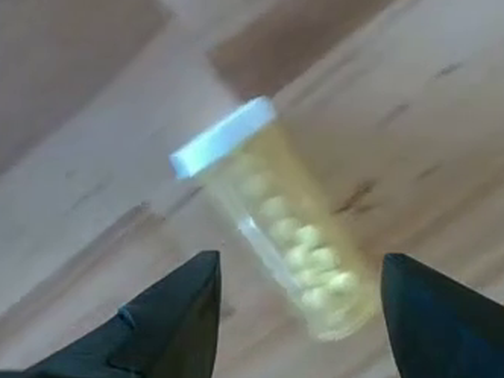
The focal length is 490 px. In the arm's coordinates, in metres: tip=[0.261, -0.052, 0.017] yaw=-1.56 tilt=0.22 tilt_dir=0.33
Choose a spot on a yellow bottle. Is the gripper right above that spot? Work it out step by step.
Yellow bottle: at (286, 242)
Spot straight below the gripper: (309, 238)
Error right in the picture ~ -0.007 m
Error up in the picture ~ -0.002 m
Picture right, in the arm's axes = (cos(yaw), sin(yaw)) = (cos(-1.56), sin(-1.56)) = (0.011, -1.000)
Picture up, in the arm's axes = (-sin(yaw), cos(yaw)) = (1.000, 0.011)
Move = error right * picture right + error up * picture up = -0.007 * (0.011, -1.000) + (-0.002) * (1.000, 0.011) = (-0.002, 0.007) m
Goal = tip + move = (0.261, -0.052) + (-0.002, 0.007) = (0.259, -0.045) m
Length of the move = sqrt((-0.002)**2 + 0.007**2) = 0.007 m
Lined up (within 0.02 m)? 0.007 < 0.02, so yes
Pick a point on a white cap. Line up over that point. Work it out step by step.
White cap: at (222, 138)
Spot straight below the gripper: (309, 238)
Error right in the picture ~ -0.026 m
Error up in the picture ~ 0.029 m
Picture right, in the arm's axes = (cos(yaw), sin(yaw)) = (cos(-1.56), sin(-1.56)) = (0.011, -1.000)
Picture up, in the arm's axes = (-sin(yaw), cos(yaw)) = (1.000, 0.011)
Move = error right * picture right + error up * picture up = -0.026 * (0.011, -1.000) + 0.029 * (1.000, 0.011) = (0.029, 0.026) m
Goal = tip + move = (0.261, -0.052) + (0.029, 0.026) = (0.290, -0.026) m
Length of the move = sqrt(0.029**2 + 0.026**2) = 0.039 m
Already lined up (within 0.02 m)? 0.039 >= 0.02, so no
